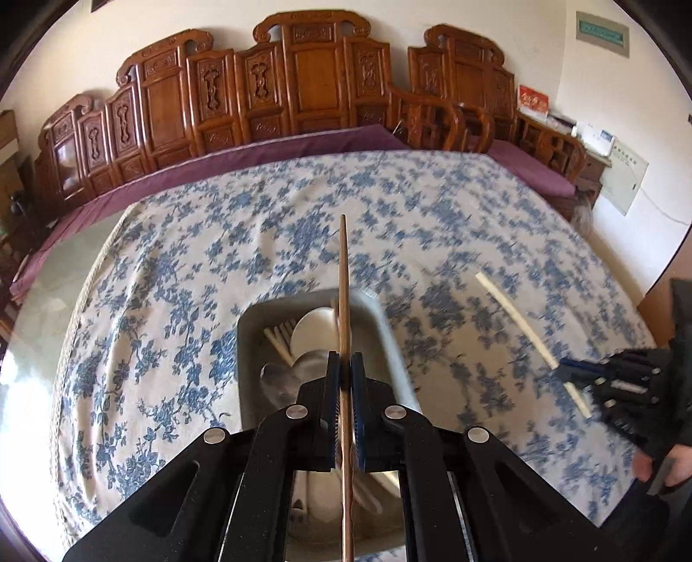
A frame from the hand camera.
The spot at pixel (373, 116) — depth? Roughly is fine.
103 centimeters.
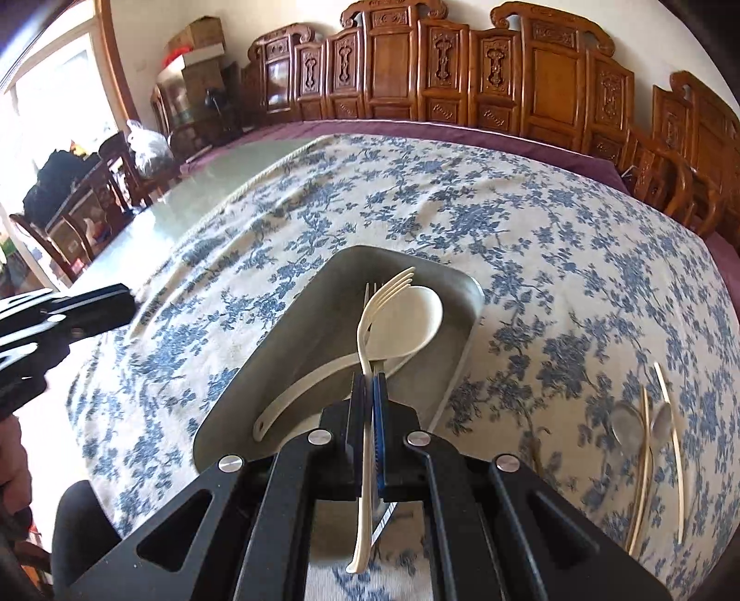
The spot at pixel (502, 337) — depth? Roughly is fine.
22 centimeters.
